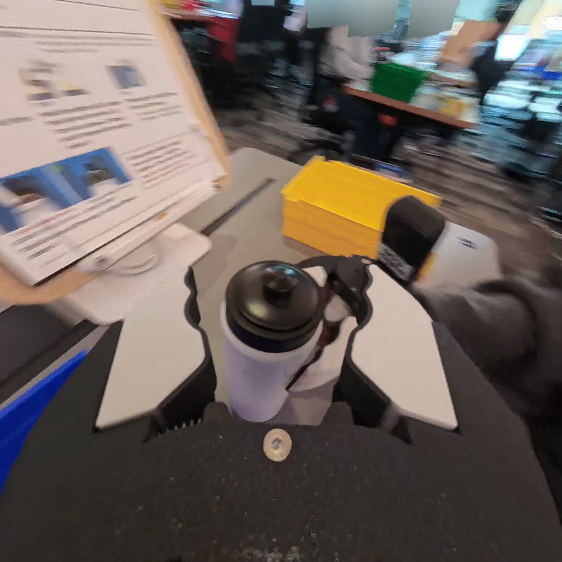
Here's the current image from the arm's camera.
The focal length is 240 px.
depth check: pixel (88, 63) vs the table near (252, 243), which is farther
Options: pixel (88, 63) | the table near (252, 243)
the table near (252, 243)
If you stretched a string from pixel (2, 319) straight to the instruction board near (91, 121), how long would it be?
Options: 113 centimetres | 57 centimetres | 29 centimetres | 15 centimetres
29 centimetres
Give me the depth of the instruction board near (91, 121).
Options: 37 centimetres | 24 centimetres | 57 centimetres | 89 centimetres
24 centimetres
